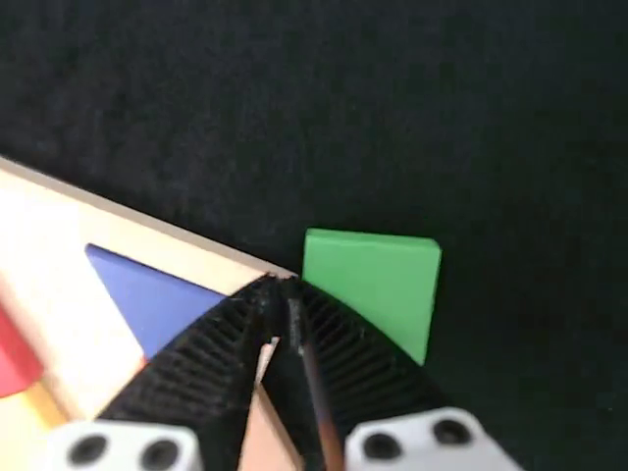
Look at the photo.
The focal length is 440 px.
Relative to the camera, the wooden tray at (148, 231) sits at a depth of 12.1 centimetres.
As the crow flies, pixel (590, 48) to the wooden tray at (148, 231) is 12.5 centimetres.
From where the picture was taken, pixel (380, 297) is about 11.8 centimetres away.
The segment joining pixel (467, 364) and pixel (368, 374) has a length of 6.0 centimetres.
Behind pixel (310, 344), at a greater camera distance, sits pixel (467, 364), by 3.6 centimetres.
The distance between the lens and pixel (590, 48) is 11.4 centimetres.
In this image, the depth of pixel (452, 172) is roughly 12.2 centimetres.
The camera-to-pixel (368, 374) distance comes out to 9.2 centimetres.
